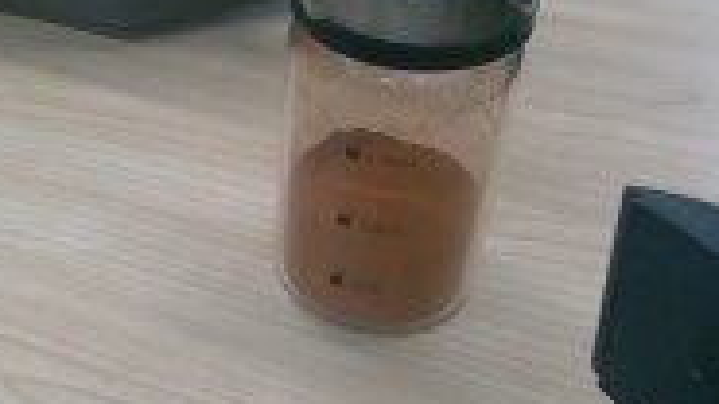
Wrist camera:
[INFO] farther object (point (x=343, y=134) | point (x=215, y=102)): Point (x=215, y=102)
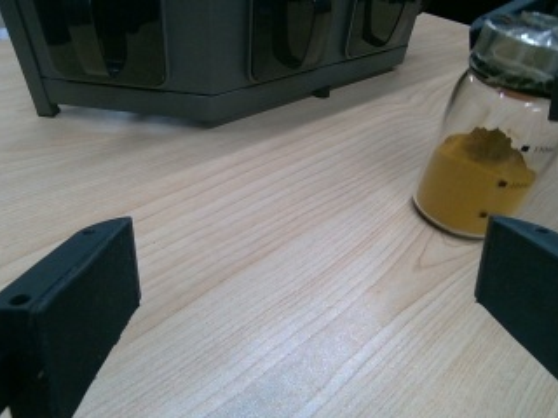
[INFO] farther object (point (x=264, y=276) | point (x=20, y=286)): Point (x=264, y=276)
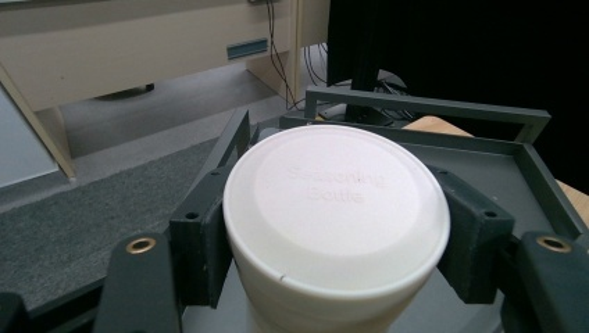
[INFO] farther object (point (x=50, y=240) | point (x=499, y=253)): Point (x=50, y=240)
